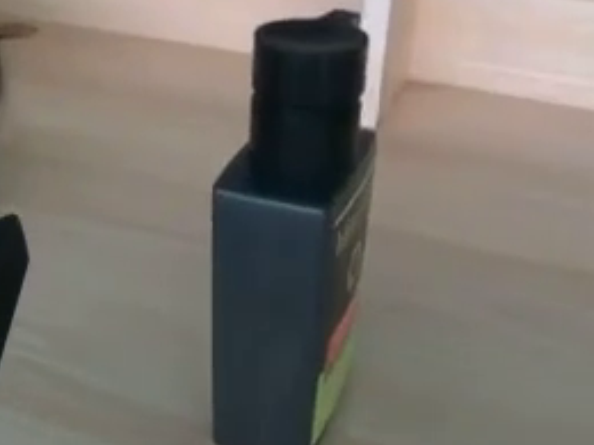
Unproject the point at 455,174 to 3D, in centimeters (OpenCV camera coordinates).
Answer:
(9.4, -2.8, 45.6)

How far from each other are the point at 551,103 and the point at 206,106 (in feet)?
0.804

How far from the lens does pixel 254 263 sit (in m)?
0.213

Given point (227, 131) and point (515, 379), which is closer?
point (515, 379)

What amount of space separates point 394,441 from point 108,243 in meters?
0.181

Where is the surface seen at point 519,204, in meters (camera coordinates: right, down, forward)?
(0.123, -0.009, 0.425)

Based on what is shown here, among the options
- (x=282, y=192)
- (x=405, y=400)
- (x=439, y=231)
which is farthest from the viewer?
(x=439, y=231)

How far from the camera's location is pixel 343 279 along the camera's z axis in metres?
0.230

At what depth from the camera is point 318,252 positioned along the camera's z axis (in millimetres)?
205

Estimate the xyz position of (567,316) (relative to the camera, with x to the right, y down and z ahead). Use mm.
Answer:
(120, 42, 339)

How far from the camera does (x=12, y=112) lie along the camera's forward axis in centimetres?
51.7

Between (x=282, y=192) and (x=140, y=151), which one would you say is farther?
(x=140, y=151)

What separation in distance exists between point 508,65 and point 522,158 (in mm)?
107

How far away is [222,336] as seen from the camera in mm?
231

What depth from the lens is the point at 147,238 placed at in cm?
38.2

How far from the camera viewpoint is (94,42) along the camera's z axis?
0.654 metres

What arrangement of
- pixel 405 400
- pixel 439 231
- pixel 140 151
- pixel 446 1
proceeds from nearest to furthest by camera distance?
pixel 405 400 < pixel 439 231 < pixel 140 151 < pixel 446 1

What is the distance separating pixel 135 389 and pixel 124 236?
4.44 inches

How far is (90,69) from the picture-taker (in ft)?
1.948

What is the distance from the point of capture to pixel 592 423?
285 mm

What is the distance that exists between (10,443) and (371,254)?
0.191 meters

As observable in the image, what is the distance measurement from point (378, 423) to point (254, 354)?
0.073 m

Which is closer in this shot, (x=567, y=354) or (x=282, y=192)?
(x=282, y=192)
